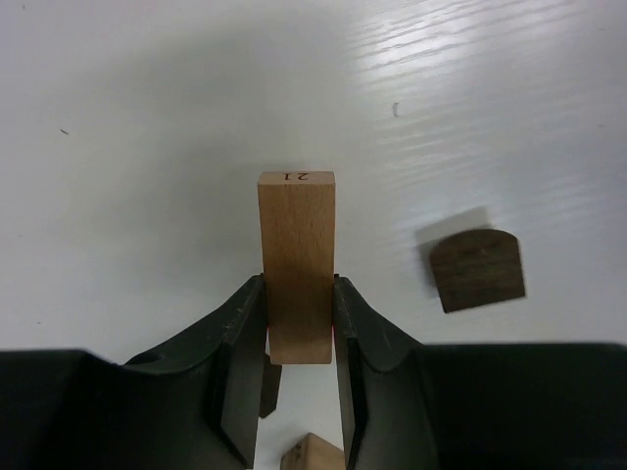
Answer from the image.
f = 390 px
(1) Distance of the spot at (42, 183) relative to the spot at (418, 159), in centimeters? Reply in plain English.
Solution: About 16.3 centimeters apart.
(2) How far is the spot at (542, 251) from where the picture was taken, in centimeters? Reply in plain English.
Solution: I'd say 17.3 centimeters.
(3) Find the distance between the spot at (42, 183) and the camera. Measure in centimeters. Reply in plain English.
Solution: Maybe 16.7 centimeters.
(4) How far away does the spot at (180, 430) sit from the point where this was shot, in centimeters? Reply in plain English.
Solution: 5.7 centimeters.
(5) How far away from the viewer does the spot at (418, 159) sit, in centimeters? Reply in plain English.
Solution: 15.9 centimeters from the camera.
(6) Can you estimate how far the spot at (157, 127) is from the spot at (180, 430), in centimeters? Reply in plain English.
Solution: I get 13.2 centimeters.
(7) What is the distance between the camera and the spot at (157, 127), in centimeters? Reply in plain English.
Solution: It's 15.7 centimeters away.
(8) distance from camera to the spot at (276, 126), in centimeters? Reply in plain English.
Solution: About 15.5 centimeters.
